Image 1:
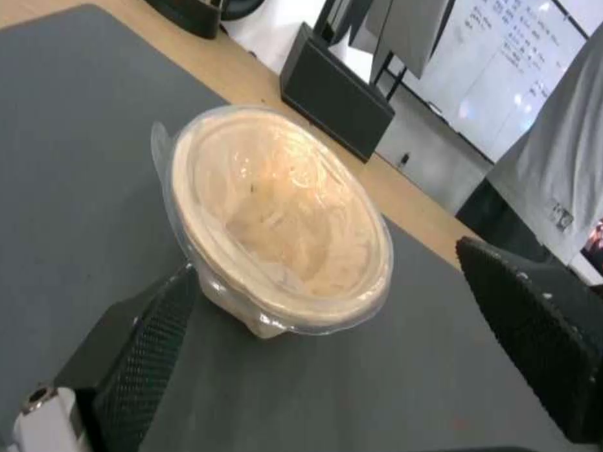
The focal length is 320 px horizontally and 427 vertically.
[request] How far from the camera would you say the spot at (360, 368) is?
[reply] 27.2 cm
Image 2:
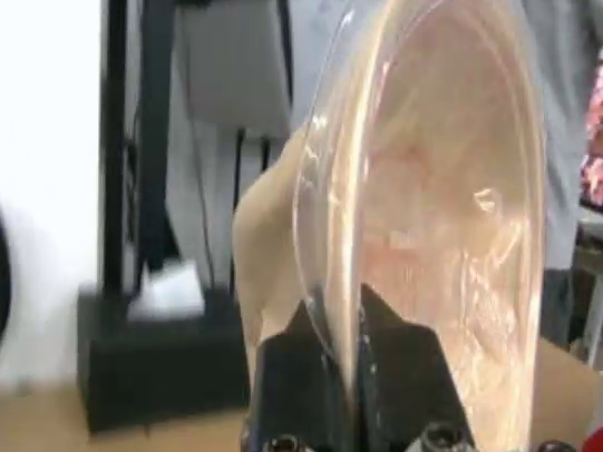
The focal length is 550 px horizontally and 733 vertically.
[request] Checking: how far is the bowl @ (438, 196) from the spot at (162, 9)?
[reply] 65.5 cm
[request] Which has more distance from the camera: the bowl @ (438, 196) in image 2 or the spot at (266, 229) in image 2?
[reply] the bowl @ (438, 196) in image 2
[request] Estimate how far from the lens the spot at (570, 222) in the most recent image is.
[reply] 115.1 cm
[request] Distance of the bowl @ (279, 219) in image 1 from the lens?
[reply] 27.5 cm
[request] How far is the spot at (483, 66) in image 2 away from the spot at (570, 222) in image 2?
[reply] 108.4 cm
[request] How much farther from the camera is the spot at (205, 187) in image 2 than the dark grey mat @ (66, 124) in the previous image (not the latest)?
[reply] 258.3 cm
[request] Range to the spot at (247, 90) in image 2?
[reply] 178.1 cm
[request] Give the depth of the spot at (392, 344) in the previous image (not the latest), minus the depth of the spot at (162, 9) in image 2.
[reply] -46.0 cm
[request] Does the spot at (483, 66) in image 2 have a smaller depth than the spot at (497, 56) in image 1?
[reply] yes
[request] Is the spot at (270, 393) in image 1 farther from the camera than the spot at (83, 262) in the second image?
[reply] no
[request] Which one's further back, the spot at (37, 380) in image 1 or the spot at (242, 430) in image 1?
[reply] the spot at (242, 430) in image 1
